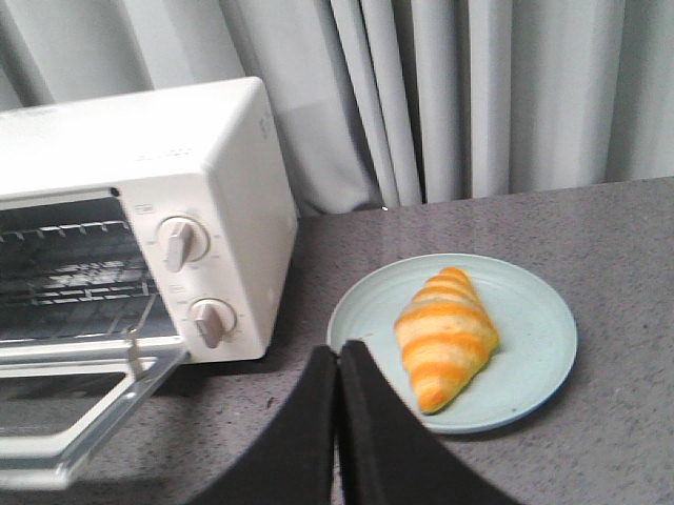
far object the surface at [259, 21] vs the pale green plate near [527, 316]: the surface at [259, 21]
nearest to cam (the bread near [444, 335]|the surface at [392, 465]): the surface at [392, 465]
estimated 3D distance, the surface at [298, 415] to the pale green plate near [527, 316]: 16 inches
